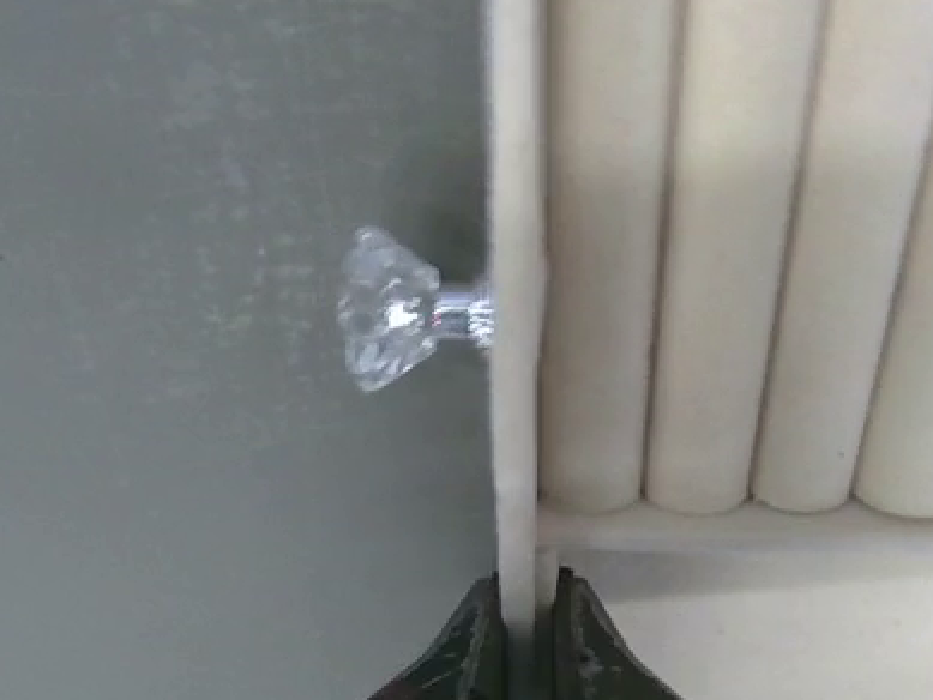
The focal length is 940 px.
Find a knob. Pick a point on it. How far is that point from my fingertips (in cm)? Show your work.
Where the fingertips would meet: pixel (532, 600), depth ~ 14.9 cm
Knob: pixel (389, 322), depth ~ 12.9 cm
Ahead = object depth - fingertip depth = 12.9 - 14.9 = -2.0 cm
Right of the fingertips ~ -1.9 cm
Down from the fingertips ~ -4.1 cm
Distance = sqrt(ahead**2 + right**2 + down**2) = sqrt((-2.0)**2 + (-1.9)**2 + (-4.1)**2) = 4.9 cm
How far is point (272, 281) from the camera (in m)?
0.126
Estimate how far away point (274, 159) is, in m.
0.118
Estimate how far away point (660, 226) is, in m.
0.113
